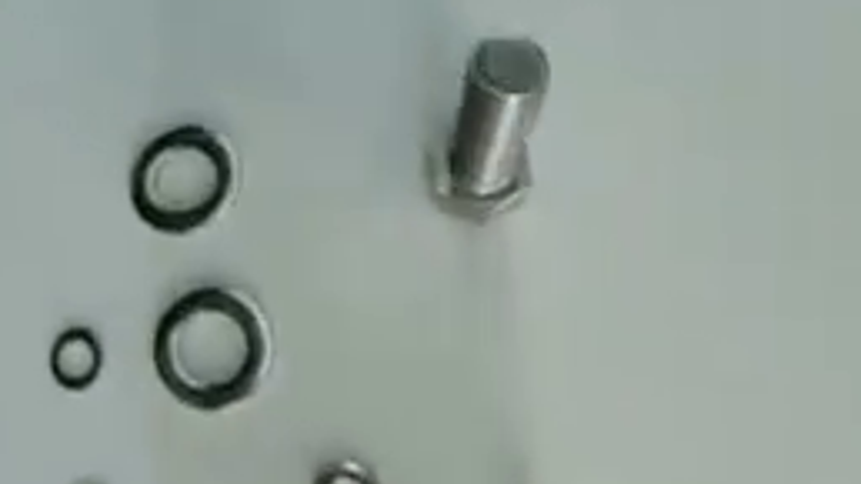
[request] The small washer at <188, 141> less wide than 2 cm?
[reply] No
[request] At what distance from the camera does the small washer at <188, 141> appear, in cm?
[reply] 21.5
